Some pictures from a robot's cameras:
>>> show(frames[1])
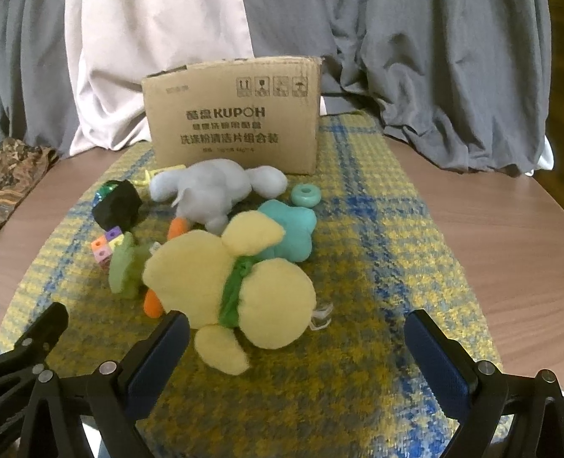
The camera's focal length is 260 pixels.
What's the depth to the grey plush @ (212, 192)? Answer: 23.7 cm
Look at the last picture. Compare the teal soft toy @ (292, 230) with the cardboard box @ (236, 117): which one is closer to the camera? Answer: the teal soft toy
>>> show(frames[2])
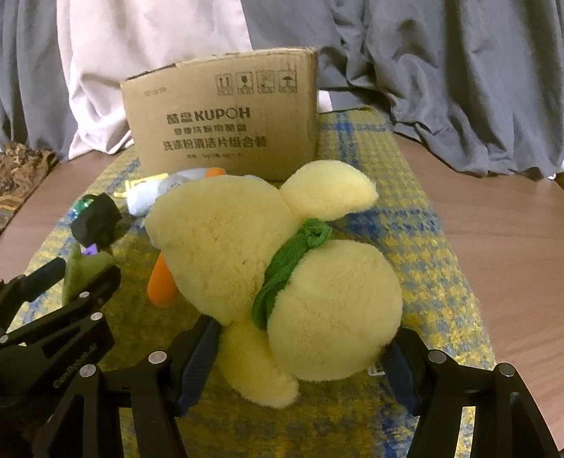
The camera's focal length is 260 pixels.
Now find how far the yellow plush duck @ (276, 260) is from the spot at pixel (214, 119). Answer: 21.8 cm
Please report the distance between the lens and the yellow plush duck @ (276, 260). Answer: 9.7 cm
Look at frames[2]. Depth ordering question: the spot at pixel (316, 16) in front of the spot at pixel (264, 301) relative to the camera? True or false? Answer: false
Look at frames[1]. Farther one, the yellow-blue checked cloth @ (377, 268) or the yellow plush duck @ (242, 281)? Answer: the yellow-blue checked cloth
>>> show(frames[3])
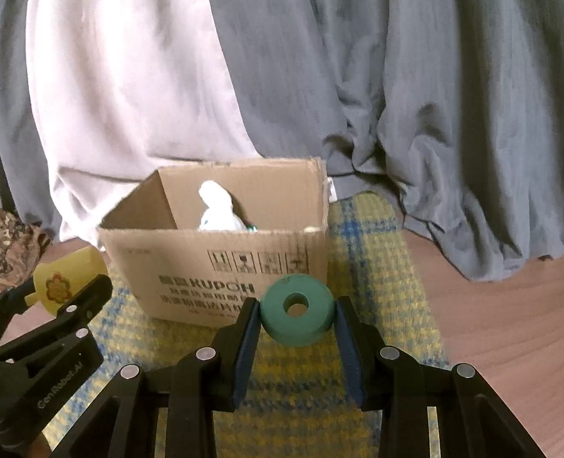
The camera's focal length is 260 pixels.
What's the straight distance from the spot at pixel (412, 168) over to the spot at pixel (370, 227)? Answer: 12.5 cm
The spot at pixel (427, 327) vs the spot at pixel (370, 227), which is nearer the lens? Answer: the spot at pixel (427, 327)
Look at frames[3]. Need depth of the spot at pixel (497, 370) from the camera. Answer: 19.2 cm
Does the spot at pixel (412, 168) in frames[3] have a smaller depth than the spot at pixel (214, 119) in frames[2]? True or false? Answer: false
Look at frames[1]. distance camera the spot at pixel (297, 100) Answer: 27.0 cm
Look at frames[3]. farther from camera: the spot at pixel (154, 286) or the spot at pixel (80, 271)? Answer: the spot at pixel (154, 286)
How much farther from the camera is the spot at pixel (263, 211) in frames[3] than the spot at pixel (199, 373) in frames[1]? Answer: 19.8 cm
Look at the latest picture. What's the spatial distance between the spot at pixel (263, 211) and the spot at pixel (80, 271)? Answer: 24.7 cm
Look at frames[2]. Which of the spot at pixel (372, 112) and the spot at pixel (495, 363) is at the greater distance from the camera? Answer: the spot at pixel (372, 112)
